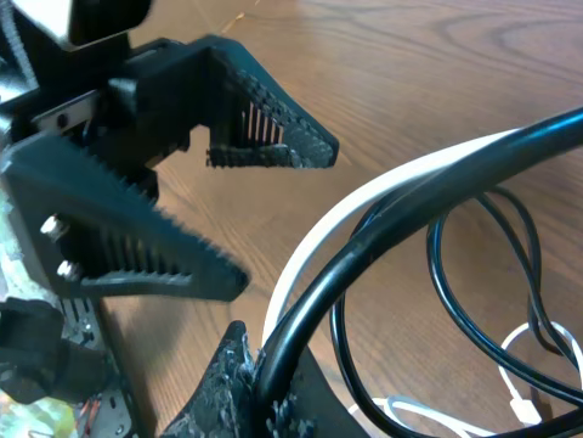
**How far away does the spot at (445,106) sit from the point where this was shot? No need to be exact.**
The camera is 492 mm from the spot at (445,106).

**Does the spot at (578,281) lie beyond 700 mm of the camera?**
No

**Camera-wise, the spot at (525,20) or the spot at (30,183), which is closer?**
Going with the spot at (30,183).

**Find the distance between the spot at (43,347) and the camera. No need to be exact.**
Roughly 373 mm from the viewpoint.

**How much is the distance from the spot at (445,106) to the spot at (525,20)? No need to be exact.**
About 153 mm apart.

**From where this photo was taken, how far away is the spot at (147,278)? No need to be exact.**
Depth: 132 mm.

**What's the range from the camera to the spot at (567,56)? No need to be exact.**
About 455 mm.

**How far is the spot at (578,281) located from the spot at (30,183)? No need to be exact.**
379 mm or so.

